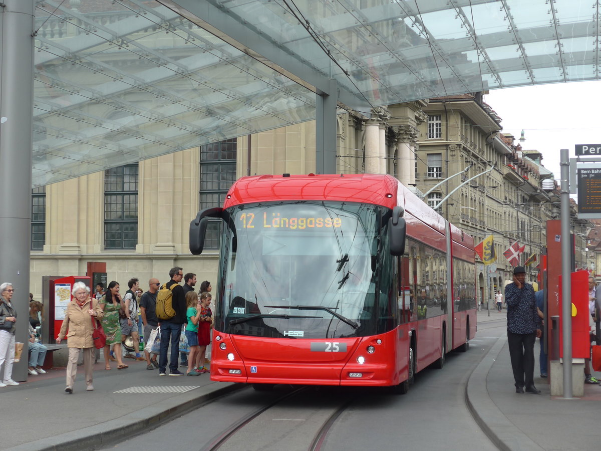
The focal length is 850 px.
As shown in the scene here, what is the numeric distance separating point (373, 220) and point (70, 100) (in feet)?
30.6

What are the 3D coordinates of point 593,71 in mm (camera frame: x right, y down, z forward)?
(6633, -3484, 19203)

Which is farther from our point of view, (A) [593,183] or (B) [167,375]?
(B) [167,375]

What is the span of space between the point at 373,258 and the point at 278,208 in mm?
1450

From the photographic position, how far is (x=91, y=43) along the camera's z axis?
15.4 m

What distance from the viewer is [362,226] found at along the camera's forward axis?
442 inches

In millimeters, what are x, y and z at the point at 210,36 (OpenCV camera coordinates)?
(-1661, -3494, 15688)

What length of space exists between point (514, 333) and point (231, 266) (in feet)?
13.8

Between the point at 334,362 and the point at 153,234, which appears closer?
the point at 334,362

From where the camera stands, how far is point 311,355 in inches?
418

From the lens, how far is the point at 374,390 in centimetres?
1336

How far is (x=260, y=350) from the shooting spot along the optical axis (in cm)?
1079

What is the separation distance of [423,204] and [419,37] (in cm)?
394

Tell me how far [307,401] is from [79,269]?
35099mm

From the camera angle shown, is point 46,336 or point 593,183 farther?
point 46,336

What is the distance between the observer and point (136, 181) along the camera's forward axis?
45.7 meters

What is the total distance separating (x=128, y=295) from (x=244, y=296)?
286 inches

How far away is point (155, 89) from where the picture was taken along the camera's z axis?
18.1 metres

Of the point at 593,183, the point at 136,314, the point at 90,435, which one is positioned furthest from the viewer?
the point at 136,314

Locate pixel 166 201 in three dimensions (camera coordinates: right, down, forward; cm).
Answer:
(-701, -124, 4428)

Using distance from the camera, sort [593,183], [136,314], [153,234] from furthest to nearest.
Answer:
[153,234]
[136,314]
[593,183]

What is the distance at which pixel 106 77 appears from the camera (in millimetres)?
17000

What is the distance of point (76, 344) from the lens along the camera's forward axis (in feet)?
38.6
